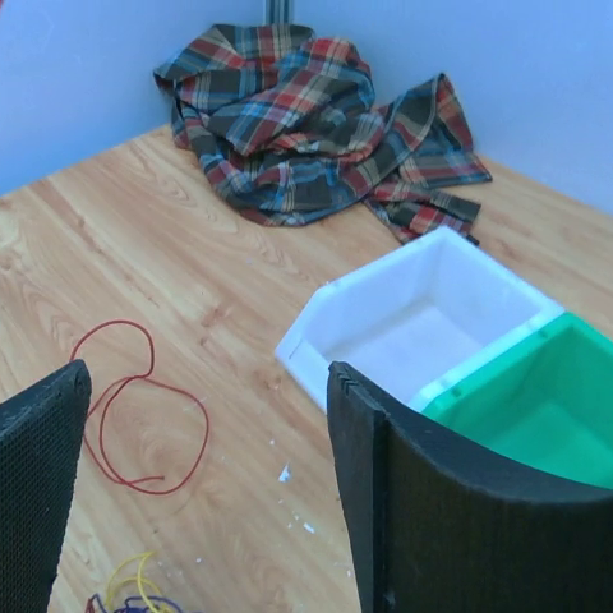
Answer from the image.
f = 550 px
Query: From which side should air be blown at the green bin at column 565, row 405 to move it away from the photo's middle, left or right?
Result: left
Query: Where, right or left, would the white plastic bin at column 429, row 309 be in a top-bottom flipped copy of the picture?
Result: right
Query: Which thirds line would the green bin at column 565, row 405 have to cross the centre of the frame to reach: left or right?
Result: left
